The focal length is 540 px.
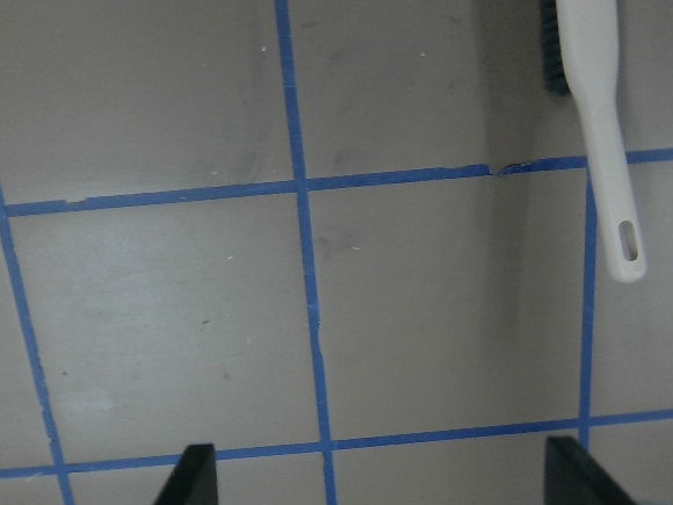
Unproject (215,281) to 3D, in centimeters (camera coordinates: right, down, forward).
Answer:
(-10.2, 2.4, 45.4)

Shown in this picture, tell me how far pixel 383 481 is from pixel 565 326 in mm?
218

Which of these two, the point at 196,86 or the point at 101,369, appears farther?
the point at 101,369

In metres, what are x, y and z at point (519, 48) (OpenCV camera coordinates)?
(0.141, -0.158, 0.417)

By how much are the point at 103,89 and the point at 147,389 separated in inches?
9.99

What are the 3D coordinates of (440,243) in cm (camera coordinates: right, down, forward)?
(8.7, -0.8, 45.1)

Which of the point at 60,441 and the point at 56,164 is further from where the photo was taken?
the point at 60,441

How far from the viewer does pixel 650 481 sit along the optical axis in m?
0.510

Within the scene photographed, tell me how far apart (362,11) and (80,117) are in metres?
0.232

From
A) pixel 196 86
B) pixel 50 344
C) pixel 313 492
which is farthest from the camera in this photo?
pixel 313 492

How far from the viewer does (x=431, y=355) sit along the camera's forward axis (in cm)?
47.4

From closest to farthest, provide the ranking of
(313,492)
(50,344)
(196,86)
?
(196,86) → (50,344) → (313,492)

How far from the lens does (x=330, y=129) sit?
16.83 inches

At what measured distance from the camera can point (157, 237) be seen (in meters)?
0.443

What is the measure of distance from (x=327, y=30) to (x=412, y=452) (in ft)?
1.217

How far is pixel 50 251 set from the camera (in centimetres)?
44.4

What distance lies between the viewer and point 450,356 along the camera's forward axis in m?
0.475

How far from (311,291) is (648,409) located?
32.9 centimetres

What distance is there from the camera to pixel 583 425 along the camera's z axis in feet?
1.622

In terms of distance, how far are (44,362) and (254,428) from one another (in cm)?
19.2

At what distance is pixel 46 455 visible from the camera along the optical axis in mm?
487

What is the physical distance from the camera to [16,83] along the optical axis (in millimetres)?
413

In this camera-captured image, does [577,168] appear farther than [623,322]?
No
